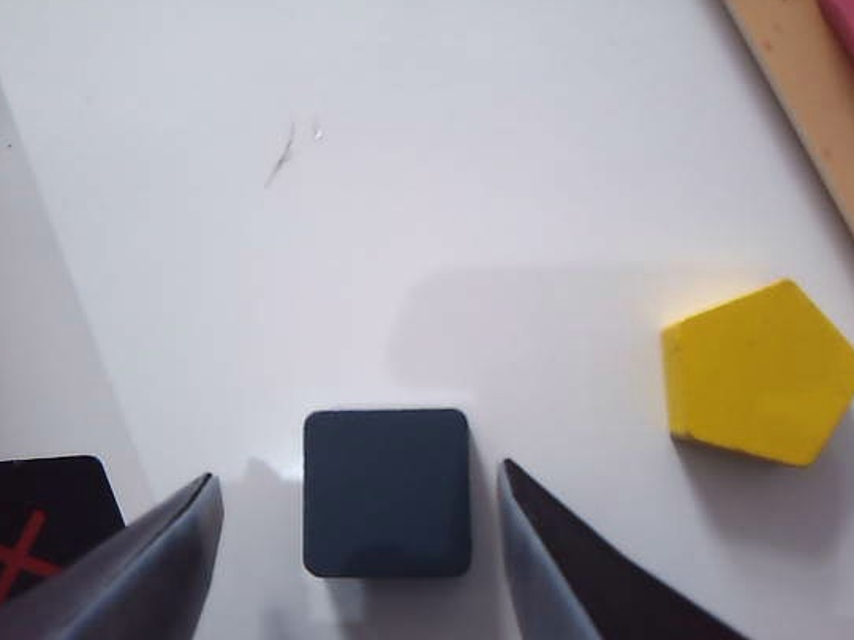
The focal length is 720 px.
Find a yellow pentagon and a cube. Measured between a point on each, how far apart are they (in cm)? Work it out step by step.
Yellow pentagon: at (763, 373), depth ≈ 13.5 cm
Cube: at (386, 492), depth ≈ 13.8 cm
Offset in the image plane ≈ 7.4 cm
Depth offset = 13.8 - 13.5 = 0.3 cm
Distance = √(offset in the image plane² + depth offset²) = √(7.4² + 0.3²) = 7.4 cm
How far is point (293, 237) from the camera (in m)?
0.16
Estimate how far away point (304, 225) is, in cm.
15.8
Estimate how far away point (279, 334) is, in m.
0.16
